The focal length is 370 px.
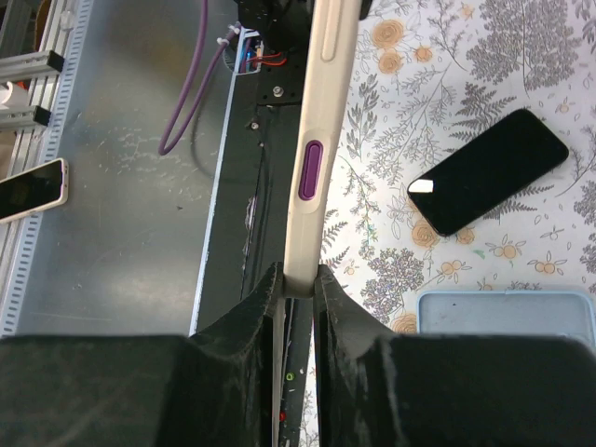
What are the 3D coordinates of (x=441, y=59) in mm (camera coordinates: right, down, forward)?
(163, -195, 420)

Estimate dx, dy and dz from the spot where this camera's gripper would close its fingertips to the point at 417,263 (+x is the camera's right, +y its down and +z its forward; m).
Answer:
(0.125, 0.019, 0.239)

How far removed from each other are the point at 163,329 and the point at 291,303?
184mm

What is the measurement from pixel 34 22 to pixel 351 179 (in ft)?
2.482

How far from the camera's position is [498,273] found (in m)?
0.359

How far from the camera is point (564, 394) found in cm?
3.0

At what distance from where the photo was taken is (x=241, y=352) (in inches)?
2.47

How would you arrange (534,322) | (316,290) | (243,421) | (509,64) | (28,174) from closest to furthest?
(243,421) < (316,290) < (534,322) < (509,64) < (28,174)

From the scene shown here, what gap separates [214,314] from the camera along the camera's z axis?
18.02 inches

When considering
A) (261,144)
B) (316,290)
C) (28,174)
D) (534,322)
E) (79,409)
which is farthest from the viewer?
(28,174)

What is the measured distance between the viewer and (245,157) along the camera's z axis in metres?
0.484

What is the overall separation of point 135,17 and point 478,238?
0.649 m

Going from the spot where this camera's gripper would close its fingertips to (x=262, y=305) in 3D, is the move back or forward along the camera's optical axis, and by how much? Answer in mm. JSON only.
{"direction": "back", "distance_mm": 51}

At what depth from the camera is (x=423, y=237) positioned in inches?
15.38

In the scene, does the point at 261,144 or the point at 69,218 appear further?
the point at 69,218

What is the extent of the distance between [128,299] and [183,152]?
0.732ft

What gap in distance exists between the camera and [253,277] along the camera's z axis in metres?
0.450

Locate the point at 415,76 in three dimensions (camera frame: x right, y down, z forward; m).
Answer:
(0.134, -0.177, 0.427)

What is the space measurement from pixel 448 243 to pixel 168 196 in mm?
376

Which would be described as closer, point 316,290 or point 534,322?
point 316,290

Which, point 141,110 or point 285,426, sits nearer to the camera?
point 285,426

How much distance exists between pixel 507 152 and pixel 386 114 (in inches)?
5.44

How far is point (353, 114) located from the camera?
1.461 ft

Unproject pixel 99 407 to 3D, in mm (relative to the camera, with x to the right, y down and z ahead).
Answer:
(-17, 15, 30)

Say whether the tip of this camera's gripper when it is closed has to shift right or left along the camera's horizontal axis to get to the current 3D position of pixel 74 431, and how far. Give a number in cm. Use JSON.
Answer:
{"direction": "left", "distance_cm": 1.7}

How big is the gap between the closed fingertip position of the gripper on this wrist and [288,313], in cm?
29.2

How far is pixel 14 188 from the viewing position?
2.070 ft
